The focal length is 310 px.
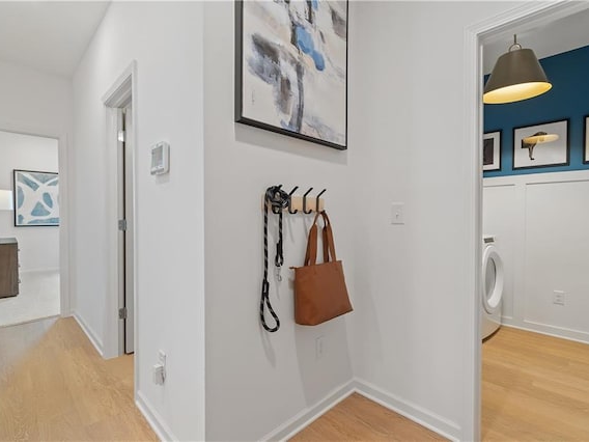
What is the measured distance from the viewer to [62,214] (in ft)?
11.2

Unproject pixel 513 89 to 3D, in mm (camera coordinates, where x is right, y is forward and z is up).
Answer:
(1608, 2305, 964)

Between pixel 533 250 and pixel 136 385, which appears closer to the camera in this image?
pixel 136 385

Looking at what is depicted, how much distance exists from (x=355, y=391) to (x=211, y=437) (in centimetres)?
105

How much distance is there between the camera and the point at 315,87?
5.58ft

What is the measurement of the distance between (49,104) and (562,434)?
5.05 metres

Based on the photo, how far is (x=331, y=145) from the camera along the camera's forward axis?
183cm

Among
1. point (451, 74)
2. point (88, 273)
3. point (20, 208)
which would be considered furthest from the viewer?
point (20, 208)

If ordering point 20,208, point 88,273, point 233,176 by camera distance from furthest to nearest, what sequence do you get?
point 20,208
point 88,273
point 233,176

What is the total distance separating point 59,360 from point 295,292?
85.8 inches

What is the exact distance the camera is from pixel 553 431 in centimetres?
167

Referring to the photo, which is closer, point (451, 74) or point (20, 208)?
point (451, 74)

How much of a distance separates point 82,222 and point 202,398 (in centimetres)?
261

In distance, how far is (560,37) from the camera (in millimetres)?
2751

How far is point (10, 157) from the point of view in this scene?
5538 millimetres

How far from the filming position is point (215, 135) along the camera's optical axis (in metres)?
1.29

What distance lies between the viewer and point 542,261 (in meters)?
3.07

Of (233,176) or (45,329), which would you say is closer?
(233,176)

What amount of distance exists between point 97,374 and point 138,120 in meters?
1.81

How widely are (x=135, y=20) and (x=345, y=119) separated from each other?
144 centimetres

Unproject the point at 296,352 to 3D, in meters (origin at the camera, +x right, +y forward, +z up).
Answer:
(0.01, 1.66, -0.70)

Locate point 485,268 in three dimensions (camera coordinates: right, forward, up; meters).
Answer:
(1.83, 3.00, -0.45)

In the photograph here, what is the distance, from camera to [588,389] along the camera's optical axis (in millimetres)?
2056
